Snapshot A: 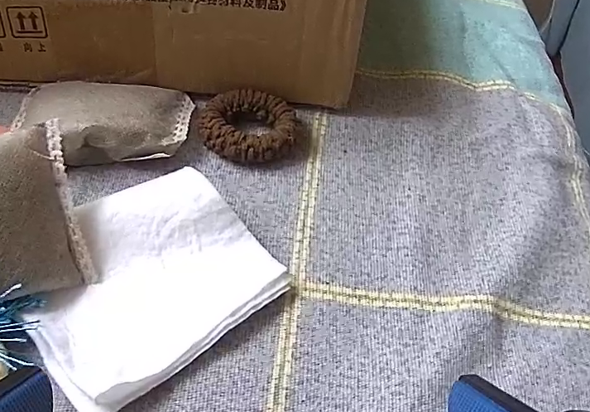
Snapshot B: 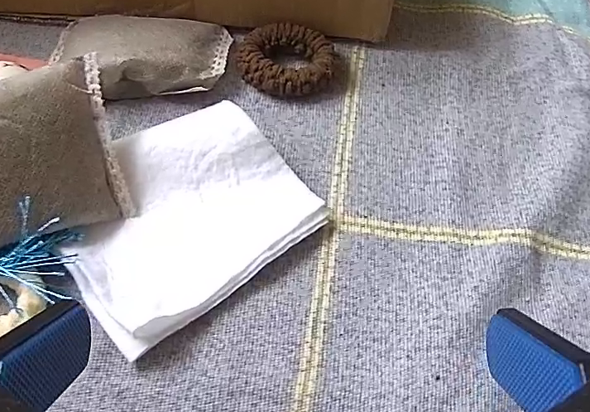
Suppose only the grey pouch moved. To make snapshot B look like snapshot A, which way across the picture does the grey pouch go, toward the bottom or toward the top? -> toward the bottom
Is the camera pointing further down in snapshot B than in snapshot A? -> yes
